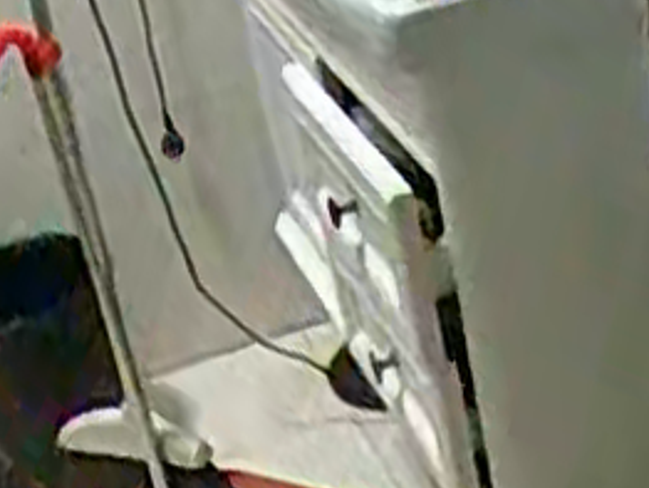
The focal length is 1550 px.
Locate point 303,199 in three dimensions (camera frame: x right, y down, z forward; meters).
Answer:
(-0.025, -0.054, 1.870)

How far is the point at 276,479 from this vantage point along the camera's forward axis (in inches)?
87.52

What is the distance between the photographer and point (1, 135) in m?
1.622

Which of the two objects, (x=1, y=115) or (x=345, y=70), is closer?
(x=345, y=70)

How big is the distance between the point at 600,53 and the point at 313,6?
1.496 ft

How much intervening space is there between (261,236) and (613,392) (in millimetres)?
1183

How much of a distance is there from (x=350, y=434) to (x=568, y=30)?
131.4cm

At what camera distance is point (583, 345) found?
1.288 meters

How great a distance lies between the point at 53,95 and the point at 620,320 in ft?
2.241

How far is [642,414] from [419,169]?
29.1 cm

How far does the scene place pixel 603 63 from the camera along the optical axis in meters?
1.039

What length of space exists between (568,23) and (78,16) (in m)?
1.132

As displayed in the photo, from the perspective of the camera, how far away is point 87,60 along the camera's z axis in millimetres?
2093

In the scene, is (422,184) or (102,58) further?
(102,58)

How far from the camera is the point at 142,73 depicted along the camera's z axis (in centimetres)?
216.9

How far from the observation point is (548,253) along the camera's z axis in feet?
4.099

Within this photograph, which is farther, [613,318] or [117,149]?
[117,149]

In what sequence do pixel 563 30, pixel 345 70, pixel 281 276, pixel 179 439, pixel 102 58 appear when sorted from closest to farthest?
pixel 563 30, pixel 345 70, pixel 179 439, pixel 102 58, pixel 281 276

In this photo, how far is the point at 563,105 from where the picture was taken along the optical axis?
3.612ft

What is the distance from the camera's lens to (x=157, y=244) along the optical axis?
84.02 inches

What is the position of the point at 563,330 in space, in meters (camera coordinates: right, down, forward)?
(0.197, 0.072, 1.268)

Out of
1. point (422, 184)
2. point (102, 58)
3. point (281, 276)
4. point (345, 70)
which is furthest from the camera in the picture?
point (281, 276)

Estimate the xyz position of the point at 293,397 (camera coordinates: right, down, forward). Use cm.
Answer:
(-4.6, 23.2, 236.0)
